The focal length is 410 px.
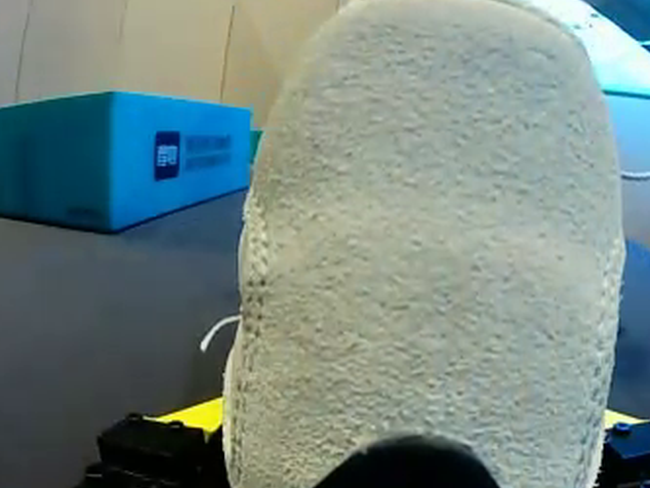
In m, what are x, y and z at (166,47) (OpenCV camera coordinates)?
(-1.082, -1.248, 2.344)

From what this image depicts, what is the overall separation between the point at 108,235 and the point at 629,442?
1.412ft

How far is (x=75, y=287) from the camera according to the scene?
0.821 feet

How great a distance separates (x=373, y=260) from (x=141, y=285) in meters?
0.253

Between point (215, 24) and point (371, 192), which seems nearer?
point (371, 192)

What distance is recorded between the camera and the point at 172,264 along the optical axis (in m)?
0.314

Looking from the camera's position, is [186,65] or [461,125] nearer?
[461,125]

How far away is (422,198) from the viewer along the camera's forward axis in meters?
0.053

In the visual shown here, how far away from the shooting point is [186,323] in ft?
0.729

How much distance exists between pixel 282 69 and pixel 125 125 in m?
2.403

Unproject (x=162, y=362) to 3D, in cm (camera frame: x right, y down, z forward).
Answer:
(-7.9, 5.5, 18.0)

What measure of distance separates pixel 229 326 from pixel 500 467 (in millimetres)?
191

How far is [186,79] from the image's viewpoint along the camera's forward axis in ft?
8.287

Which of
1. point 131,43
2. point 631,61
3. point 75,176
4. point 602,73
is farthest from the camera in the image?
point 131,43

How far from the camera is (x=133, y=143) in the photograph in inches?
15.56

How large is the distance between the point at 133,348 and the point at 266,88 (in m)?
2.683

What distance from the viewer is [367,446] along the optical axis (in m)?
0.050

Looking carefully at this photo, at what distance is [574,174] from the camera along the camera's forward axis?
5.1 centimetres

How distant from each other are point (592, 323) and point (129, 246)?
371 millimetres

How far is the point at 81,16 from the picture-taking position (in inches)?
68.77

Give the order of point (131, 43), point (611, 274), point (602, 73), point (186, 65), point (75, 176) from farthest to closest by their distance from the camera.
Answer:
point (186, 65), point (131, 43), point (602, 73), point (75, 176), point (611, 274)

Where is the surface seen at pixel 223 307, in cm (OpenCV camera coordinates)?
(-6.3, 3.8, 24.6)

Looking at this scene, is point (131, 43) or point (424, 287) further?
point (131, 43)
